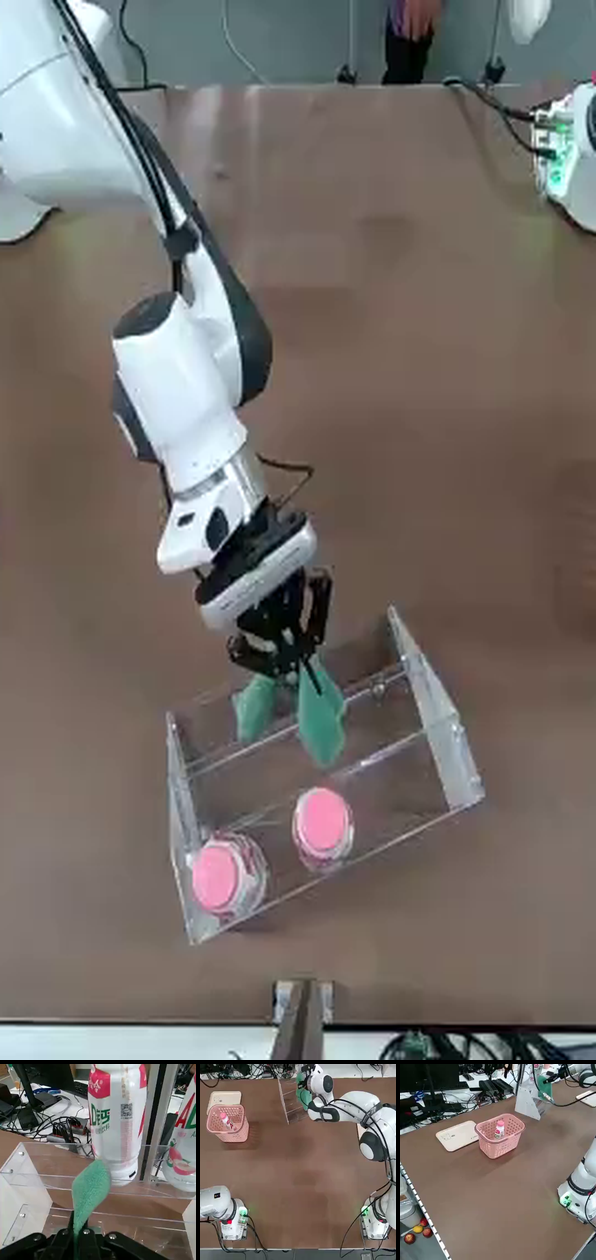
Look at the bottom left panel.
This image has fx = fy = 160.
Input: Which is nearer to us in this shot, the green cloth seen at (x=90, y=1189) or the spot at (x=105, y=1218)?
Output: The green cloth seen at (x=90, y=1189)
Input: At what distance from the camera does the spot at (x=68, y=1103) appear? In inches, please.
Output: 35 inches
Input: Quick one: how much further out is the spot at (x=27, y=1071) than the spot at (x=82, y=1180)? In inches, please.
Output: 27 inches
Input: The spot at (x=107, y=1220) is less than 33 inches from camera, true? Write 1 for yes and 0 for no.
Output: 1
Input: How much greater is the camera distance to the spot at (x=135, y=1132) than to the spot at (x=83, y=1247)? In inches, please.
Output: 3 inches
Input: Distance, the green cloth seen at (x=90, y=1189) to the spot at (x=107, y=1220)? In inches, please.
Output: 11 inches
